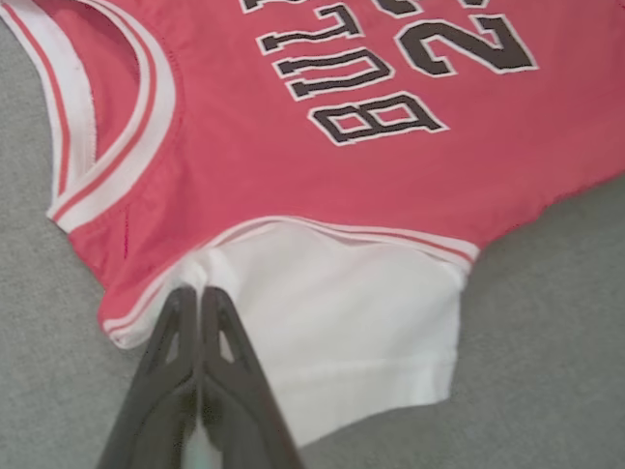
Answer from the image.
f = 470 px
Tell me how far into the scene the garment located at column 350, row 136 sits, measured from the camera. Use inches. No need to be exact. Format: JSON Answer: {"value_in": 10}
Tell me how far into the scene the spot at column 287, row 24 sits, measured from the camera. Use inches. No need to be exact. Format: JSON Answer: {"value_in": 11}
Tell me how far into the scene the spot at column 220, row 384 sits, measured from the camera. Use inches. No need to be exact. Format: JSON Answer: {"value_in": 3}
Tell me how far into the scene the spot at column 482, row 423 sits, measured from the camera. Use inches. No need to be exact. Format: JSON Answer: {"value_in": 9}
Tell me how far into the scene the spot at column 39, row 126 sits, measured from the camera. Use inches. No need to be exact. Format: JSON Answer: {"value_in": 8}
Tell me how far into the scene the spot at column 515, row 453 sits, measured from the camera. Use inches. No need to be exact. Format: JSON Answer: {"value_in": 9}
